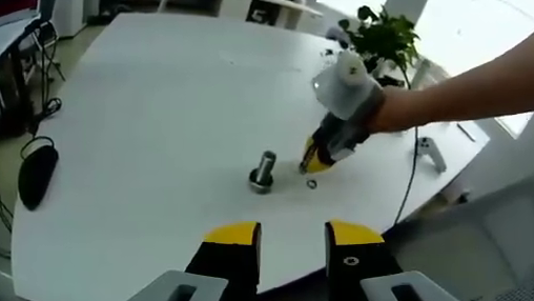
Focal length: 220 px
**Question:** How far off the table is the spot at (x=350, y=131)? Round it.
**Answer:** 13 cm

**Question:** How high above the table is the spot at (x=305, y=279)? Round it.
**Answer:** 0 cm

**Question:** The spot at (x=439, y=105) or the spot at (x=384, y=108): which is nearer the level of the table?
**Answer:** The spot at (x=384, y=108)

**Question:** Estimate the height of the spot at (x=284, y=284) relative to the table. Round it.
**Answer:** 0 cm

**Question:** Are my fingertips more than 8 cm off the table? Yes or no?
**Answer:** Yes

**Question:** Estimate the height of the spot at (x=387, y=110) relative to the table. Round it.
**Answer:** 18 cm

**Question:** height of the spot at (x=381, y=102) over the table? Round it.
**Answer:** 18 cm

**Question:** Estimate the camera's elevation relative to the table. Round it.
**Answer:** 27 cm

